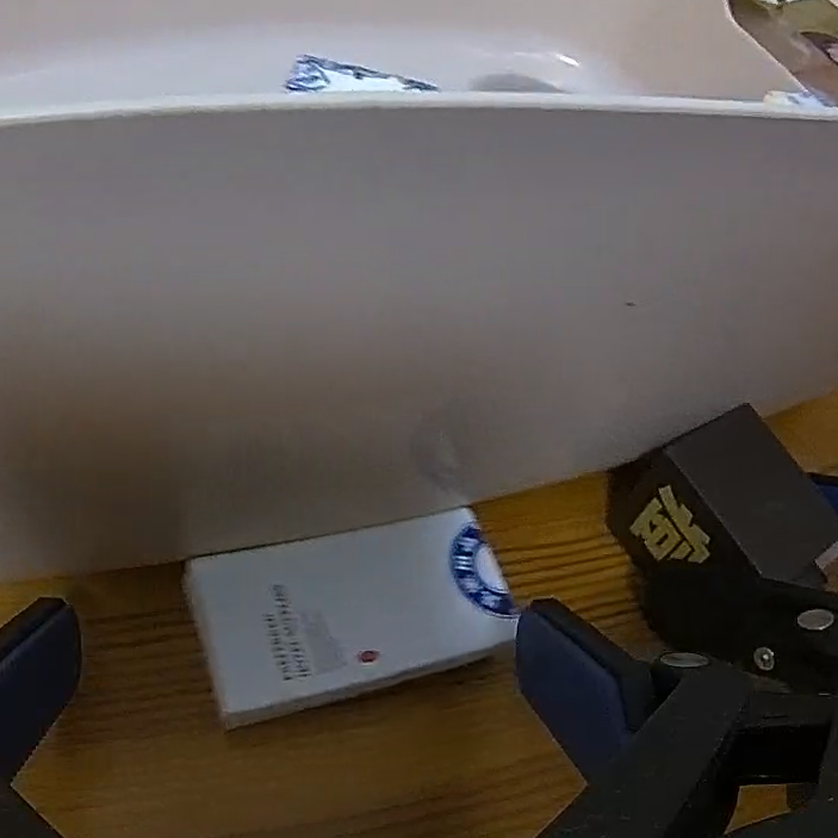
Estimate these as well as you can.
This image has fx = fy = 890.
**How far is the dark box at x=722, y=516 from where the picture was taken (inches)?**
Roughly 6.4 in.

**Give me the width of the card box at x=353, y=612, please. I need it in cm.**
Something like 3.1 cm.

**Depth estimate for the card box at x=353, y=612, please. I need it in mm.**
That's 163 mm.

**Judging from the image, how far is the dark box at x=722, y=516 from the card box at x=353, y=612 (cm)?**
Roughly 7.6 cm.

